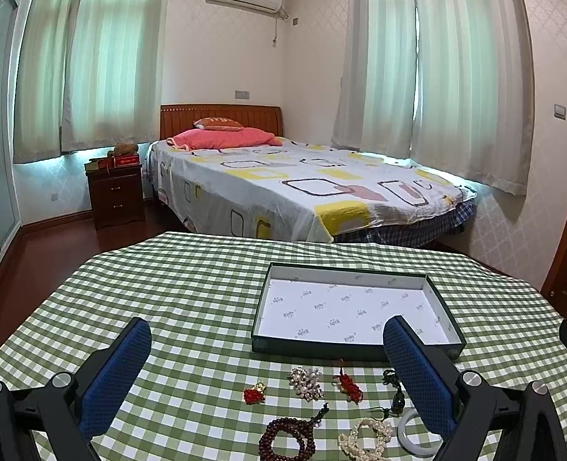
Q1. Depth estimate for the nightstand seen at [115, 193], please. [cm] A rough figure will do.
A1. 193

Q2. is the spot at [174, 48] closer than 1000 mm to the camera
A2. no

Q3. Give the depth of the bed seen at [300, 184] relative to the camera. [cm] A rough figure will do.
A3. 103

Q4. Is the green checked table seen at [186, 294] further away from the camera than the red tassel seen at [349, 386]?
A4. yes

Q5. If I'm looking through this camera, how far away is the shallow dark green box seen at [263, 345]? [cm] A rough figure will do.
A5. 36

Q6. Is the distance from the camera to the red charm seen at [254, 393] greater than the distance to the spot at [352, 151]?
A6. no

